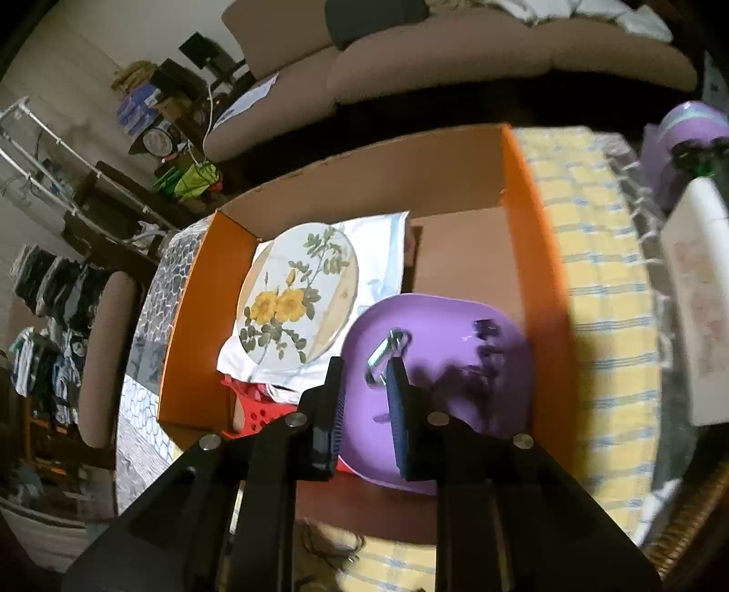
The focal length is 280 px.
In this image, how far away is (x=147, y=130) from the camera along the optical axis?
110.8 centimetres

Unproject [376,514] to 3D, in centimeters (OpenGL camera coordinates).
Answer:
(0.8, -11.8, -11.6)

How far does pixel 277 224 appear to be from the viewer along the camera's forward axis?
0.30 m

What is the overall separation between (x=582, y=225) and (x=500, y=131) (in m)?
0.12

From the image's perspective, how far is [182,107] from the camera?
3.950ft

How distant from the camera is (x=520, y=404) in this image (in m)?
0.15

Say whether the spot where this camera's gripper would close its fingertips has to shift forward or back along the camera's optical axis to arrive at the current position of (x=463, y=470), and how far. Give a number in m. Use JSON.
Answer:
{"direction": "back", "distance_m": 0.073}

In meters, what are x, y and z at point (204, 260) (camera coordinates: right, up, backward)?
(-0.164, 0.035, -0.261)

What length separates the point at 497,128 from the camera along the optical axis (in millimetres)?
156

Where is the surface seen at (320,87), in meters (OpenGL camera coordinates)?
(-0.122, 0.613, -0.665)

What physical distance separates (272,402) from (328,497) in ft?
0.33

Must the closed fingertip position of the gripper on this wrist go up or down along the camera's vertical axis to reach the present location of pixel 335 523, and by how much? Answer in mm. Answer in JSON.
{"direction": "down", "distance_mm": 76}

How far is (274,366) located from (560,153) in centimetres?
36.5

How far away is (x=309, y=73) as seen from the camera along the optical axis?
73.0cm

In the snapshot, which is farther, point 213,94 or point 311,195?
point 213,94

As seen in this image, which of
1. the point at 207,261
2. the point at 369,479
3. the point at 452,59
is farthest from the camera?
the point at 452,59

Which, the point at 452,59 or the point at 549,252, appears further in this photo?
the point at 452,59

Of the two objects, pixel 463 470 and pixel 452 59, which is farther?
pixel 452 59

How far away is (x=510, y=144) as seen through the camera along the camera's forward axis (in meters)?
0.15

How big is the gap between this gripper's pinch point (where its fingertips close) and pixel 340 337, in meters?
0.09

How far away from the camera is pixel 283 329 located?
9.70 inches

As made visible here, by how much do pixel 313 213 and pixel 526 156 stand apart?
23.8cm

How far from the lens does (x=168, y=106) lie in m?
1.12

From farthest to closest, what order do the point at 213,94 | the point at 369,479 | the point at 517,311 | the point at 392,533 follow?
1. the point at 213,94
2. the point at 517,311
3. the point at 369,479
4. the point at 392,533

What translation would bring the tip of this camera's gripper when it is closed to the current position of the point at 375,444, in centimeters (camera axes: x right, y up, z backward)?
(0.8, -6.6, -4.4)

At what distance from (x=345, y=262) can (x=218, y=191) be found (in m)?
1.34

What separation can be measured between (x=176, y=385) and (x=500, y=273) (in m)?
0.31
